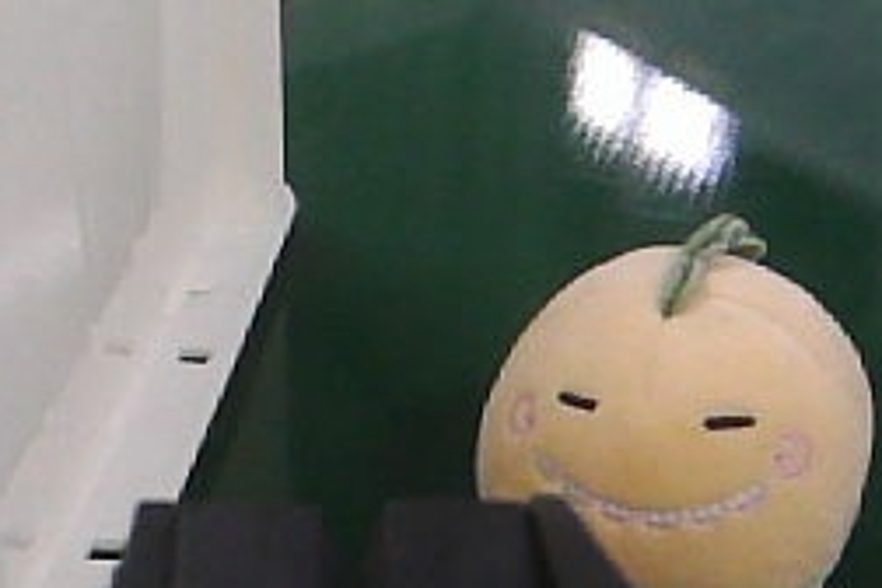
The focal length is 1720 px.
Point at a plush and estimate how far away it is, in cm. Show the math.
Pixel: (680, 397)
Edges: (544, 308), (847, 527)
Size in pixels = √((847 - 544)² + (527 - 308)²) = 374 px
Physical size ≈ 7.5 cm
Depth = focal length × physical size / size in pixels = 1720 × 7.5 / 374 = 34.5 cm
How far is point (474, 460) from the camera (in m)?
0.41
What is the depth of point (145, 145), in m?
0.43
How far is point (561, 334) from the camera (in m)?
0.35
